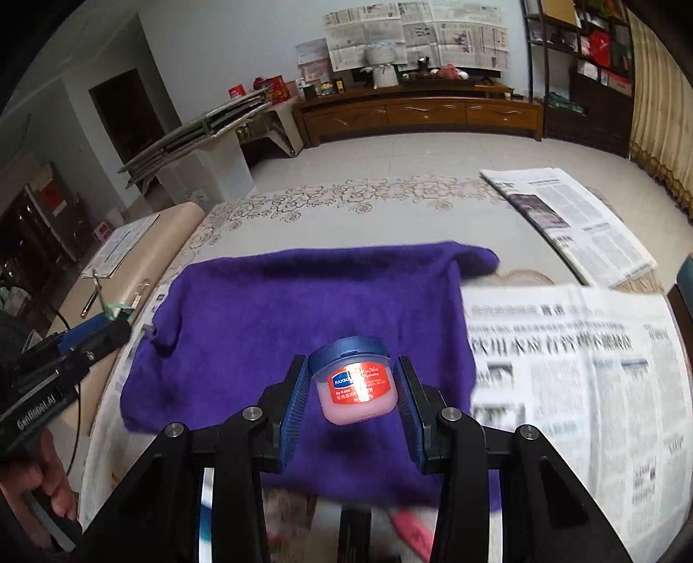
Could you check if point x=422, y=171 is closer to the camera than 0.8 meters?

No.

Depth to the small pink jar at x=357, y=386, please. Report lengths in m. Tell me briefly.

The camera is separated from the small pink jar at x=357, y=386 by 0.10 meters.

Depth check: is point x=380, y=490 in front of point x=387, y=415 from the camera's point of view?

Yes.

From the camera's point of view, how much farther is point x=459, y=119 than point x=148, y=328 (m)? Tell me briefly.

Along the optical axis, point x=459, y=119 is offset behind point x=148, y=328 by 1.14 meters.

How much is the distance from point x=422, y=171 to the small pink jar at x=357, y=386 (m)? Tell me briefly.

The Euclidean distance from point x=422, y=171 to the small pink jar at x=357, y=386 measures 1.39 meters.

I need the actual distance from point x=380, y=490 to point x=148, y=328, not the on-screen one. Report lengths in m. Tell me briefly.

Measured point to point, point x=380, y=490 and point x=148, y=328 are 0.38 meters apart.

Please compare point x=414, y=297 and point x=423, y=397 and say which is nearer to the camera. Tell me briefly.

Of point x=423, y=397 and point x=414, y=297, the one nearer the lens is point x=423, y=397.

